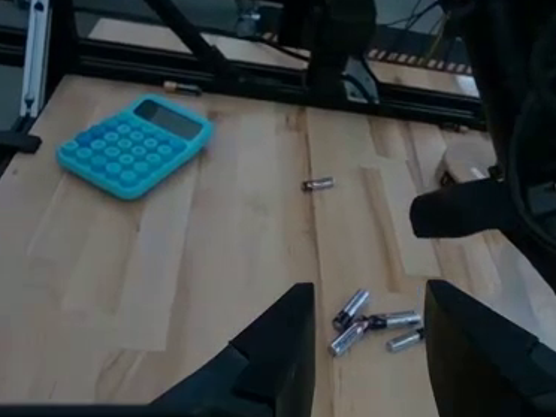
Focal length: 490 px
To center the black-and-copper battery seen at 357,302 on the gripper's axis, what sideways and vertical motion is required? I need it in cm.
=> Right by 2.9 cm / down by 18.5 cm
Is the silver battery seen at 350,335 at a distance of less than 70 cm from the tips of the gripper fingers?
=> Yes
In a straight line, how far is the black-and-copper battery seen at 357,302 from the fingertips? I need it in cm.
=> 36.3 cm
